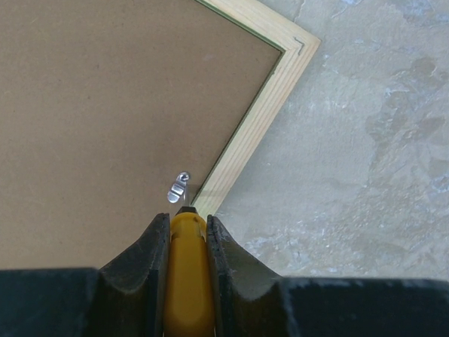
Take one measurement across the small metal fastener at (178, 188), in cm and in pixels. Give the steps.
True size: about 1.9 cm
Edges: (177, 201), (180, 172)
Size in the image = sqrt((180 - 177)^2 + (201 - 172)^2) = 29 px
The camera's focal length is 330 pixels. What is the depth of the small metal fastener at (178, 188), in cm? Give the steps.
Depth = focal length * true size / size in the image = 330 * 1.9 / 29 = 21.6 cm
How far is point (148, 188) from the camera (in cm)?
21.9
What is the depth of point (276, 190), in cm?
22.4
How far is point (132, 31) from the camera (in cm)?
19.8
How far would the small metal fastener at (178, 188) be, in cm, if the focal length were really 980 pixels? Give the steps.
Depth = focal length * true size / size in the image = 980 * 1.9 / 29 = 64.2 cm
